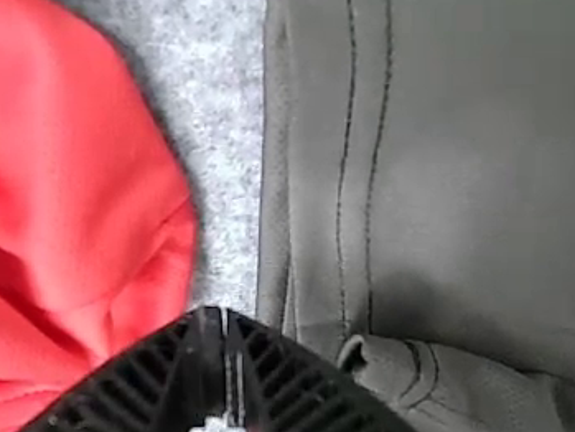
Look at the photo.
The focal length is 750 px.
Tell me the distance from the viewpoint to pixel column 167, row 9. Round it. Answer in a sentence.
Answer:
From where the picture was taken, pixel column 167, row 9 is about 6 in away.
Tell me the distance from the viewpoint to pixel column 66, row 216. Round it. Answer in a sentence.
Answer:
From where the picture was taken, pixel column 66, row 216 is about 5 in away.
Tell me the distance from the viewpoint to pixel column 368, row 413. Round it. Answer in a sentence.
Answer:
From where the picture was taken, pixel column 368, row 413 is about 4 in away.
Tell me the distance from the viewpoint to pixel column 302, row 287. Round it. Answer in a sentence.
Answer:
From where the picture was taken, pixel column 302, row 287 is about 7 in away.
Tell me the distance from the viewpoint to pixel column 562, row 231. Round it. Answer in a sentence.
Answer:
From where the picture was taken, pixel column 562, row 231 is about 7 in away.
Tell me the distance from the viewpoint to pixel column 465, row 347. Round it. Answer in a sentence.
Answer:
From where the picture was taken, pixel column 465, row 347 is about 7 in away.
